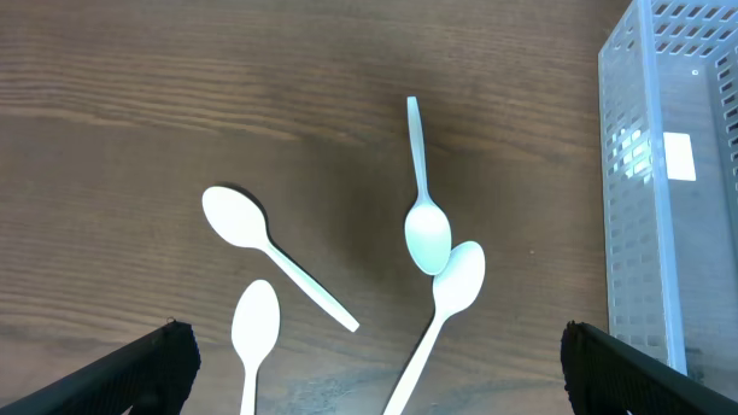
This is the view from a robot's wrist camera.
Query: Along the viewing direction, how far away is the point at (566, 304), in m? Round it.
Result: 0.31 m.
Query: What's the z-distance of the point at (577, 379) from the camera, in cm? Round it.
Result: Maybe 9 cm.
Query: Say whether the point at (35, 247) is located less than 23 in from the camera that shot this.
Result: yep
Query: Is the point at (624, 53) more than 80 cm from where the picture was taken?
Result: nope
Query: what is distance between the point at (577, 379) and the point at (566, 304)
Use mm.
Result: About 249 mm.
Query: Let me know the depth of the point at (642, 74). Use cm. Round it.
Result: About 28 cm from the camera.
